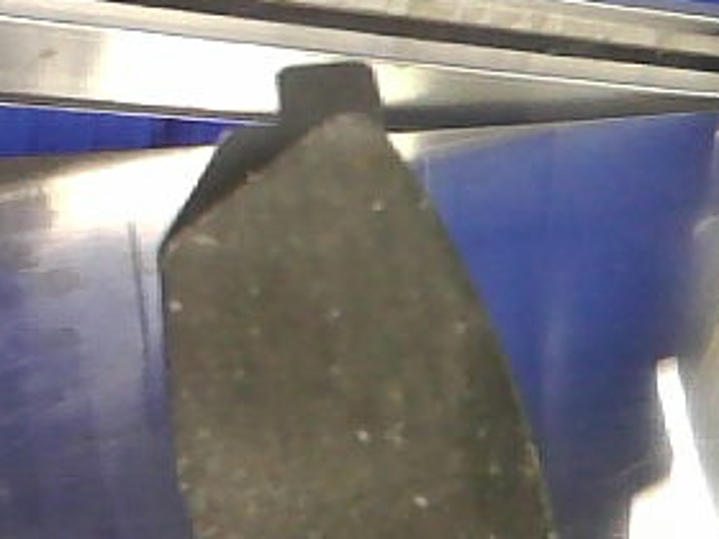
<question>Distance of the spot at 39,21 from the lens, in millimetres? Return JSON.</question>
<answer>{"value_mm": 616}</answer>
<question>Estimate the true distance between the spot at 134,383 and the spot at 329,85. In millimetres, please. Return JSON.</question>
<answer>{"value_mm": 395}</answer>
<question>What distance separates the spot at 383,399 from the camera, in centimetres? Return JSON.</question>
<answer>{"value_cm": 11.4}</answer>
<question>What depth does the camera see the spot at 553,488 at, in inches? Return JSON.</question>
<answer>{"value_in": 19.9}</answer>
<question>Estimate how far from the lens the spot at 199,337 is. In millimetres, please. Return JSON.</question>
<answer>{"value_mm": 116}</answer>
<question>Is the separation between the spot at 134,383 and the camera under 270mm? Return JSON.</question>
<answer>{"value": false}</answer>
